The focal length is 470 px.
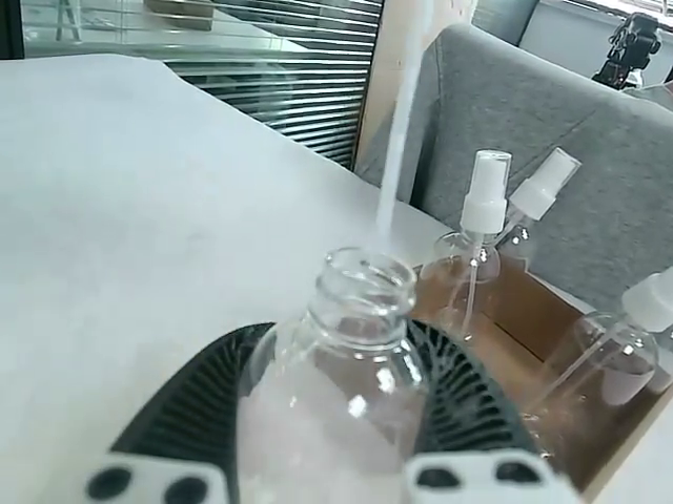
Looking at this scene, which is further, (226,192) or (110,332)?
(226,192)

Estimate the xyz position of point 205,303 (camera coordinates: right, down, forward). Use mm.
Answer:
(-92, 34, 311)

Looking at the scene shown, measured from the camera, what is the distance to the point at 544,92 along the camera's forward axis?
15.50 inches

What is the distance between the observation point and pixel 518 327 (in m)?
0.356

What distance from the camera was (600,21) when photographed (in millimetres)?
1860

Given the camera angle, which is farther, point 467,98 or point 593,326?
point 467,98

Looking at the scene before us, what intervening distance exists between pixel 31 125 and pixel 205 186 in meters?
0.174

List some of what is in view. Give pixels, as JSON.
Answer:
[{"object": "clear bottle", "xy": [359, 347]}]

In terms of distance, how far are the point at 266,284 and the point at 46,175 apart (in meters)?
0.204

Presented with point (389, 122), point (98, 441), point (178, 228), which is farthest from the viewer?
point (389, 122)

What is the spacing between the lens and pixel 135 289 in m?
0.305

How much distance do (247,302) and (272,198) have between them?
0.154 metres

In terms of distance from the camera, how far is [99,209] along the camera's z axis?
36.3 centimetres

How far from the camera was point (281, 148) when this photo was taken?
1.820 feet

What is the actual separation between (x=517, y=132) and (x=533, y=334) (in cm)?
17.9

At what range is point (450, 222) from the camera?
49.5cm

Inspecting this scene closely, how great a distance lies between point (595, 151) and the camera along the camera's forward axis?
0.370m

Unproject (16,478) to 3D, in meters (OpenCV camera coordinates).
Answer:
(-0.138, 0.095, 0.197)
